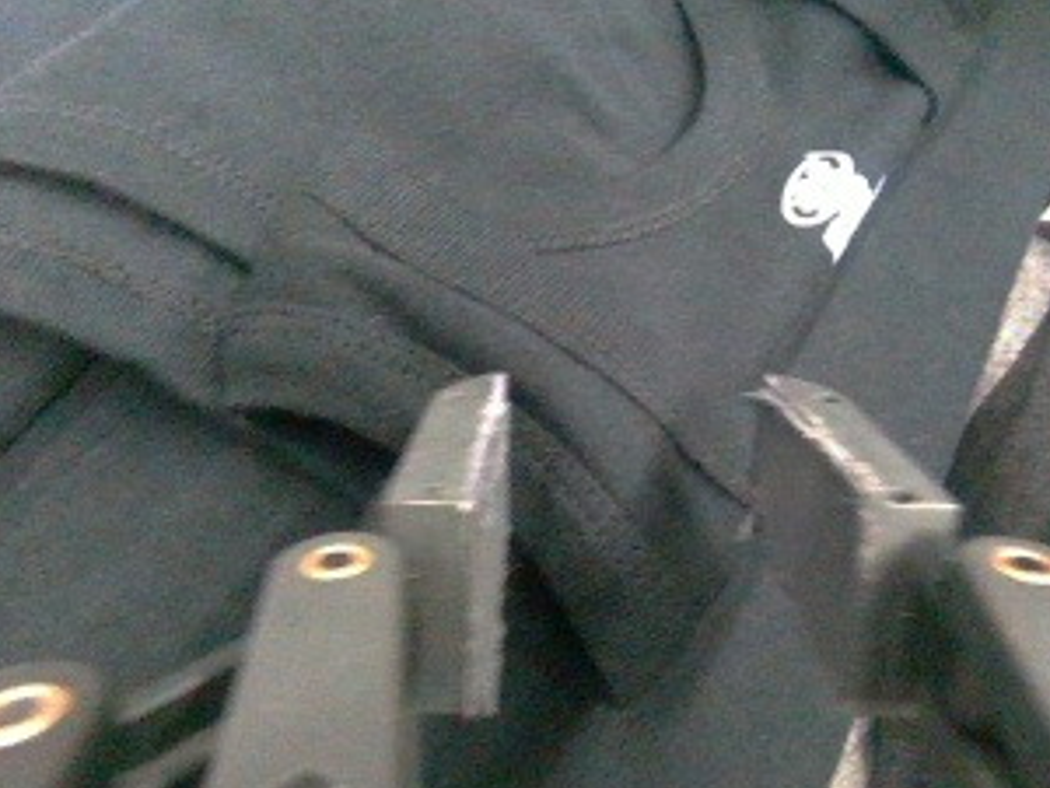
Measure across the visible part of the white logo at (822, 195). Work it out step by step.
Real size ≈ 1.7 cm
Endpoints: (792, 176), (860, 219)
Size in the image = √((860 − 792)² + (219 − 176)²) = 80 px
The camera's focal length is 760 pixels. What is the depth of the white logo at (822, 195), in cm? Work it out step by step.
Distance from the camera = focal length × real size / size in the image = 760 × 1.7 / 80 = 16.1 cm
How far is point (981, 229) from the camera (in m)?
0.188
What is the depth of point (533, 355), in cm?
11.9
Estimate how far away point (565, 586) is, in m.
0.107
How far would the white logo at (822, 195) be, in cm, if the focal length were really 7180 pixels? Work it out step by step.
Distance from the camera = focal length × real size / size in the image = 7180 × 1.7 / 80 = 152.6 cm
